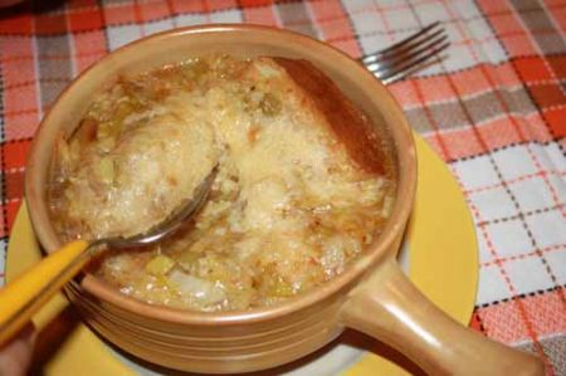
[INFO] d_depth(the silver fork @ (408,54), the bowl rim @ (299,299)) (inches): 6.8
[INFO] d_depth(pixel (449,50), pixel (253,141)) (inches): 5.6
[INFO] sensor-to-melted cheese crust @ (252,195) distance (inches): 14.2
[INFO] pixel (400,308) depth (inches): 13.0
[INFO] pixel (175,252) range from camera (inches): 13.9
